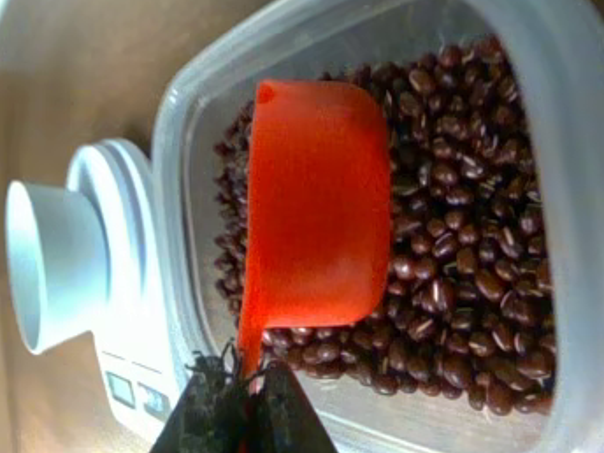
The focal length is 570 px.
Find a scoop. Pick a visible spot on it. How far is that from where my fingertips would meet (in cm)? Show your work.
Where the fingertips would meet: at (253, 389), depth: about 9.5 cm
Scoop: at (316, 260), depth: about 11.6 cm
Forward = object depth - fingertip depth = 11.6 - 9.5 = 2.1 cm
Right of the fingertips: about 1.3 cm
Down from the fingertips: about -1.8 cm
Distance = sqrt(forward^2 + right^2 + down^2) = sqrt(2.1^2 + 1.3^2 + (-1.8)^2) = 3.1 cm
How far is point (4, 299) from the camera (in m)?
1.073
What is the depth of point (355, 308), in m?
0.122
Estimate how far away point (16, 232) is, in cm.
44.3
